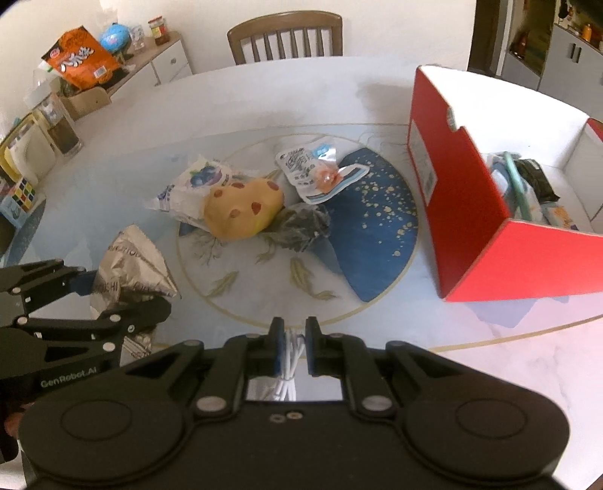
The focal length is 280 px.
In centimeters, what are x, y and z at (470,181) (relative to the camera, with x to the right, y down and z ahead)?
(10.9, -4.7, 14.5)

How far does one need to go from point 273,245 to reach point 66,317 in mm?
246

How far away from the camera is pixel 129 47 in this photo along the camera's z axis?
0.792m

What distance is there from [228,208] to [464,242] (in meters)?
0.172

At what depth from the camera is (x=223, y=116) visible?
1.221 feet

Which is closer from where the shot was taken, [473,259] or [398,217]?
[473,259]

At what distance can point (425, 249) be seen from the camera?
22.4 cm

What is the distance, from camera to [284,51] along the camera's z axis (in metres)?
0.906

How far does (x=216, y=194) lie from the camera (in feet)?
0.700

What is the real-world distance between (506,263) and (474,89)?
19.9 centimetres

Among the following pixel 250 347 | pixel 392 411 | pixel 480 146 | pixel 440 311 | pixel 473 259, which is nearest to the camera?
pixel 392 411

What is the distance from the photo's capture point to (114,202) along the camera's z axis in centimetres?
30.8

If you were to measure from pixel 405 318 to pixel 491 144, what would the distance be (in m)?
0.250

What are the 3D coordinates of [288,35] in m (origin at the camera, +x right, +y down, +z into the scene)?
(-0.024, -0.862, 0.842)

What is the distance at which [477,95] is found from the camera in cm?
21.4

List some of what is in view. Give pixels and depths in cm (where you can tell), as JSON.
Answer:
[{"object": "blueberry packet", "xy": [192, 185], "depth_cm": 23.7}, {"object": "open red box", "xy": [470, 225], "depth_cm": 14.9}, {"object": "coiled white cable", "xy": [290, 362]}, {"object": "white snack packet", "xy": [309, 169], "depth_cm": 26.6}, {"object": "wooden chair", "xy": [286, 23], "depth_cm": 77.5}, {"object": "dark packet", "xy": [301, 225], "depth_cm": 20.8}]

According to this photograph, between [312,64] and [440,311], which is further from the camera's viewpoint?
[312,64]

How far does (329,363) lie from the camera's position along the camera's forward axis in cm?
9.0
